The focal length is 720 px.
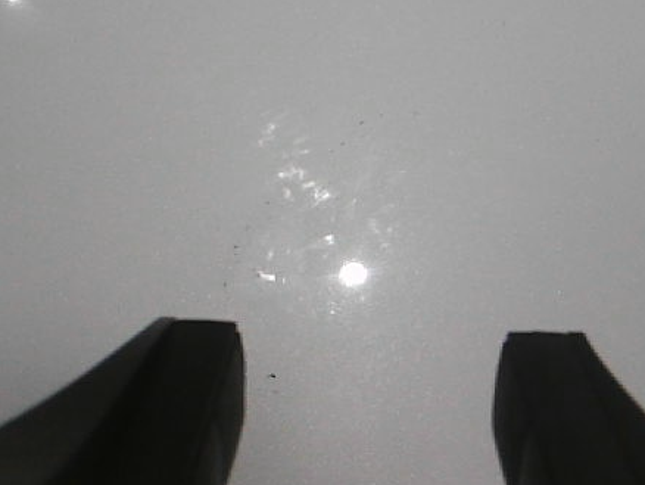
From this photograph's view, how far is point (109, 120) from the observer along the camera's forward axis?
16.29 inches

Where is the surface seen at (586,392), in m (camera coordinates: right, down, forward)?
(0.035, 0.020, 0.095)

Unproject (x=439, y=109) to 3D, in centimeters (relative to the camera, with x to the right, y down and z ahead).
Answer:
(6.5, -7.4, 39.4)

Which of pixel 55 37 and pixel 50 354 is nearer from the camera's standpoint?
pixel 50 354

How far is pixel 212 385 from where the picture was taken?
9.9 centimetres

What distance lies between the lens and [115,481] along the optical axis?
0.274 ft

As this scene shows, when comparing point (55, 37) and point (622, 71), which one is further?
point (55, 37)

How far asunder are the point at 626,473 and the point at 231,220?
0.30 m

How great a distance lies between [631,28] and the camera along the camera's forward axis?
1.360 feet

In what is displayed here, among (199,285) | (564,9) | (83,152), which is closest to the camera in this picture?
(199,285)

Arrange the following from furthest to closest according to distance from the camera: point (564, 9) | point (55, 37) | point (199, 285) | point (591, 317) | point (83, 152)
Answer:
point (55, 37)
point (564, 9)
point (83, 152)
point (199, 285)
point (591, 317)

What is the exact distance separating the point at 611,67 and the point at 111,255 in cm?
29.0

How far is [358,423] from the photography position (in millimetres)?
303

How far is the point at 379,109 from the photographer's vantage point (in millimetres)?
399

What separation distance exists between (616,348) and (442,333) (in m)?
0.07

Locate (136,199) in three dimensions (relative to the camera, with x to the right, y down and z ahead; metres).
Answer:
(-0.096, -0.022, 0.381)

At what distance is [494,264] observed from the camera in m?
0.34

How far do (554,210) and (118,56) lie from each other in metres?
0.27

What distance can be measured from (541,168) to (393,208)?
8.0 cm

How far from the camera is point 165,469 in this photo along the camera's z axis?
85mm

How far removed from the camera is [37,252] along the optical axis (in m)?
0.37

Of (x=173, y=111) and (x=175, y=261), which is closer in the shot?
(x=175, y=261)

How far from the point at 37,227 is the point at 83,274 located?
41 mm
